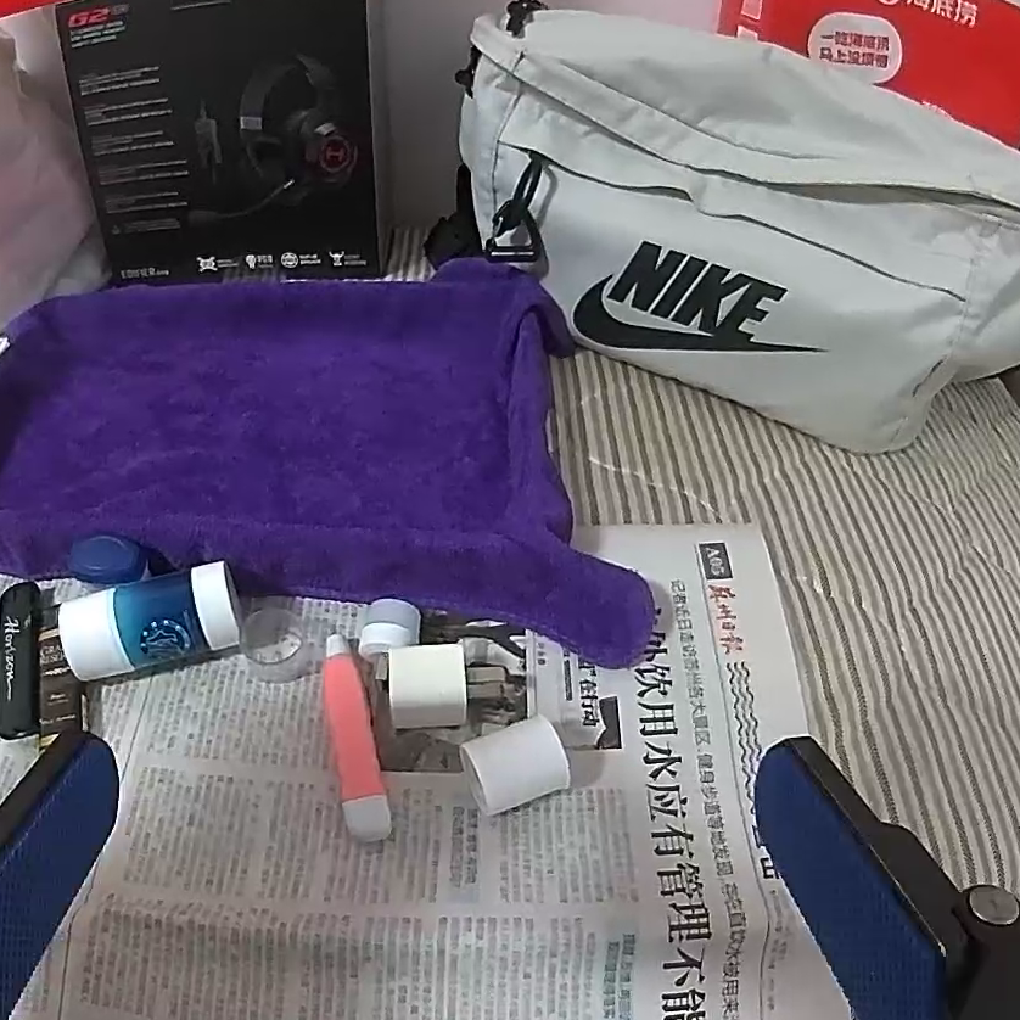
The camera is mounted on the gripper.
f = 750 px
how wide the white cap at (520, 763) is? Report lengths in cm.

3.5 cm

Next: the white cap at (520, 763) or the red gift bag at (919, 33), which is closer to the camera?

The white cap

What's the length of the vector from the white cap at (520, 763) to the red gift bag at (919, 33)? Report lengths in cm.

50.9 cm

